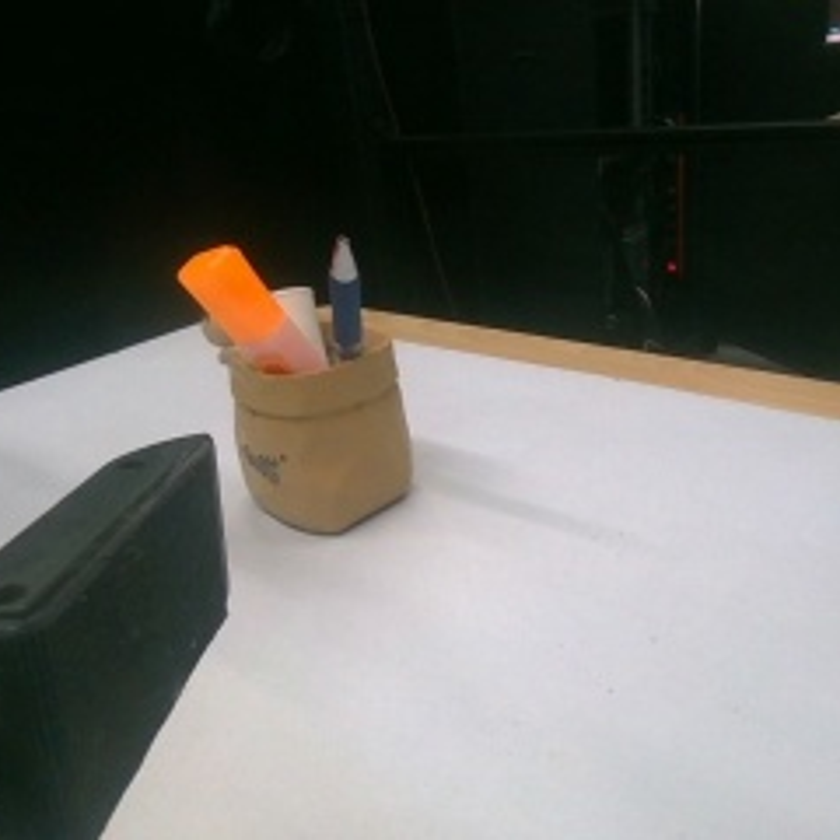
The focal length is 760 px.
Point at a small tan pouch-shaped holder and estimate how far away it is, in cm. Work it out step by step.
Pixel: (320, 421)
Edges: (241, 451), (403, 422)
Size in the image = √((403 - 241)² + (451 - 422)²) = 165 px
Real size ≈ 7.3 cm
Distance = focal length × real size / size in the image = 760 × 7.3 / 165 = 33.6 cm
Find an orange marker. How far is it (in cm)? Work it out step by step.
Pixel: (222, 281)
Edges: (200, 256), (300, 373)
Size in the image = √((300 - 200)² + (373 - 256)²) = 154 px
Real size ≈ 5.9 cm
Distance = focal length × real size / size in the image = 760 × 5.9 / 154 = 29.1 cm
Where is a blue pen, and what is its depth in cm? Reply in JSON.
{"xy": [344, 285], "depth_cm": 27.8}
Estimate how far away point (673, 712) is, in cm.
23.0
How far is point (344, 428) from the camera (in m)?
0.323
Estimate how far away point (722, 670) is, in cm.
24.4
